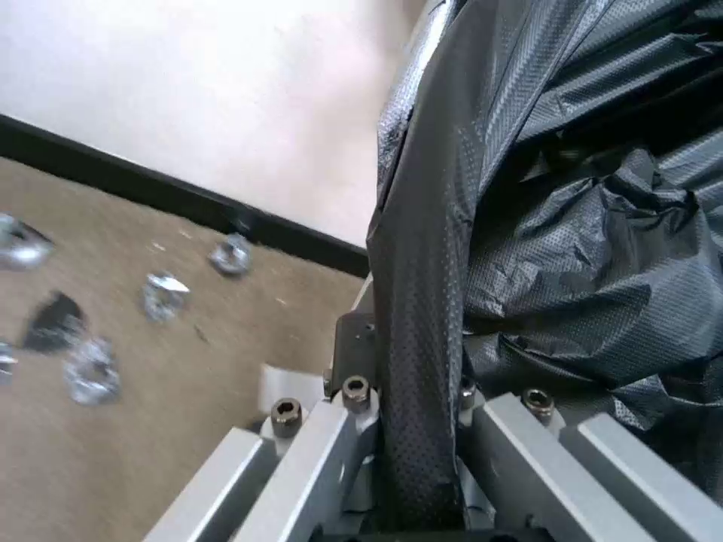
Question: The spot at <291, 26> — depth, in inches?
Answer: 15.6

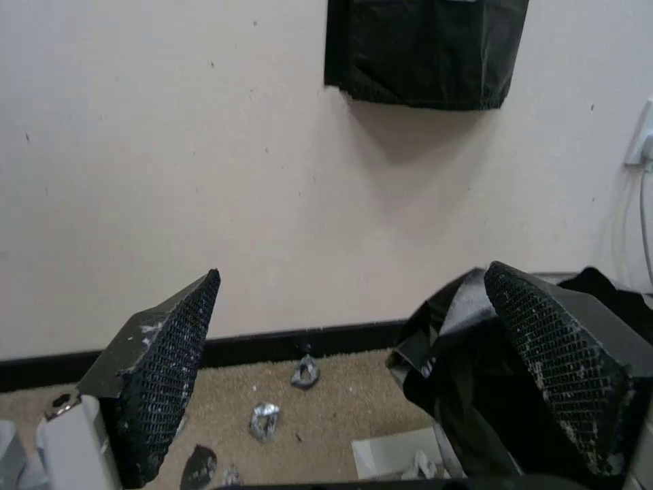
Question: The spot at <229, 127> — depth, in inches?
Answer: 19.7

